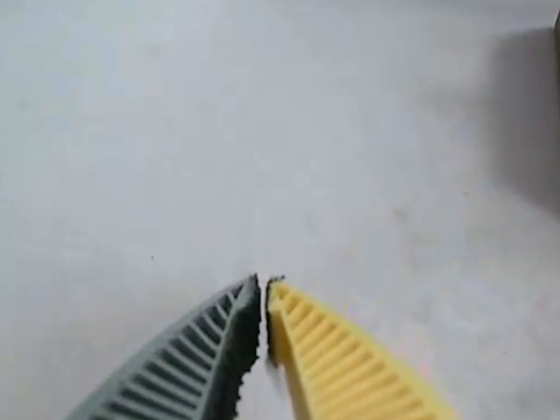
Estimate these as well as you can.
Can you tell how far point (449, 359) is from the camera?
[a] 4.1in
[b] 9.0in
b

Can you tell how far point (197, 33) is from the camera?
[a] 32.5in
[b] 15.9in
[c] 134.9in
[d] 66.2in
b

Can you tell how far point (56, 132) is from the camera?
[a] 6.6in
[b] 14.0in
b

